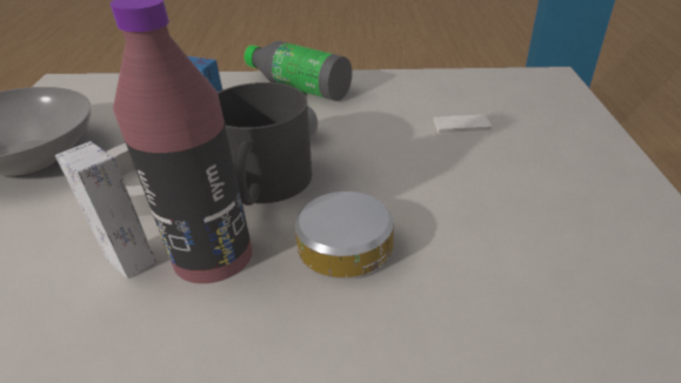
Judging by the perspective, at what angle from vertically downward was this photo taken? About 54°
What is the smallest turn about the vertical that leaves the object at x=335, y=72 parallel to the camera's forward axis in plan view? About 54°
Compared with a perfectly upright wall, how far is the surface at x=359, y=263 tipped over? About 0°
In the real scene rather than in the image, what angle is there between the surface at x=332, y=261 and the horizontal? About 90°
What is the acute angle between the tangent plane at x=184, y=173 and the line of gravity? About 0°
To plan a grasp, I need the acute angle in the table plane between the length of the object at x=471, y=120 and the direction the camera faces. About 89°
